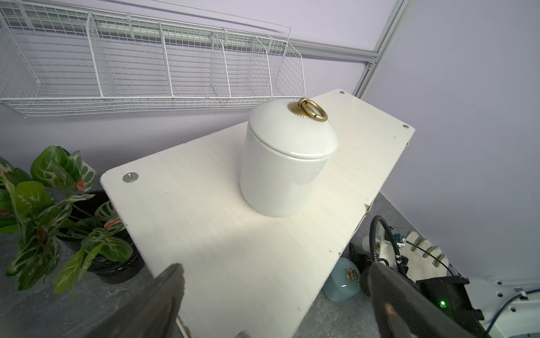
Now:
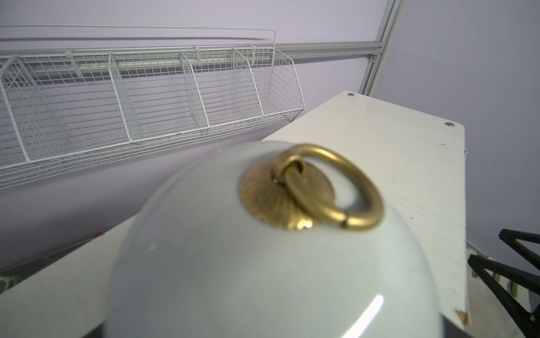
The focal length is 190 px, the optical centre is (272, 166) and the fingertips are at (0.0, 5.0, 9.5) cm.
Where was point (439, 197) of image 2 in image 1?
[378, 163]
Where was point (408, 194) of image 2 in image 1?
[360, 158]
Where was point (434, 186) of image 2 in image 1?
[378, 157]
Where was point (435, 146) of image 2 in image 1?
[389, 137]
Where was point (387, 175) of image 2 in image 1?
[351, 147]
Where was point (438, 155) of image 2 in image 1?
[388, 143]
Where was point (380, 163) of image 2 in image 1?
[349, 140]
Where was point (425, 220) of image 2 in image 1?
[365, 171]
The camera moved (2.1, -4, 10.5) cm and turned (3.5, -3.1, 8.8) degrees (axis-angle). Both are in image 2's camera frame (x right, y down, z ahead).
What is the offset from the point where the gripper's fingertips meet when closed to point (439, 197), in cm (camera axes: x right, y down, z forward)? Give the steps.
Same point in image 1: (378, 163)
Lens distortion: small
Without the rotation = (378, 163) rotated by (-3.5, 3.1, -8.8) degrees = (391, 157)
Disparity in x = 391 - 439 = -48 px
Pixels from centre = 391 - 272 = 119 px
Depth = (focal length * move right - pixels from centre * move ahead) / disparity = (190 * 2.1 - 119 * 10.5) / (-48) = (399 - 1249.5) / (-48) = -850.5 / (-48) = 17.7 cm
Right of the camera ~ 15.6 cm
Down from the camera ~ 2.7 cm
From the fingertips = (right, down, depth) - fingertips = (15.6, 2.7, 17.7) - (0.0, 5.0, 9.5) = (15.6, -2.3, 8.2) cm
Between the fingers? no
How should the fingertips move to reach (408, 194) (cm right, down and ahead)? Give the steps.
Same point in image 1: (360, 158)
Lens distortion: small
Without the rotation = (360, 158) rotated by (-3.5, 3.1, -8.8) degrees = (371, 155)
Disparity in y = 155 - 194 = -39 px
Pixels from centre = 155 - 166 = -11 px
Depth = (focal length * move down - pixels from centre * move ahead) / disparity = (190 * (-4) - (-11) * 10.5) / (-39) = (-760 - (-115.5)) / (-39) = -644.5 / (-39) = 16.5 cm
Right of the camera ~ 11.8 cm
Down from the camera ~ 2.2 cm
From the fingertips = (right, down, depth) - fingertips = (11.8, 2.2, 16.5) - (0.0, 5.0, 9.5) = (11.8, -2.8, 7.0) cm
Between the fingers? no
